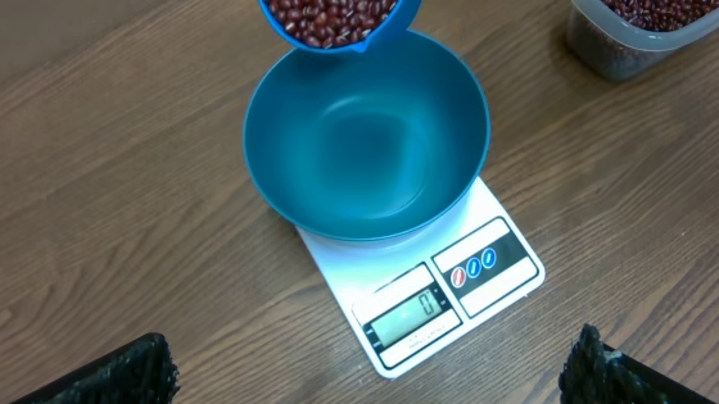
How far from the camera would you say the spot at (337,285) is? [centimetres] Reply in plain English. It's 32.5 cm away.
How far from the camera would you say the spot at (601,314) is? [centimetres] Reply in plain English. It's 31.5 cm away.
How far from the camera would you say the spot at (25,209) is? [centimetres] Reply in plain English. It's 40.4 cm away.
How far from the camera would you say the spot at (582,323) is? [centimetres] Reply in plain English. It's 31.4 cm away.
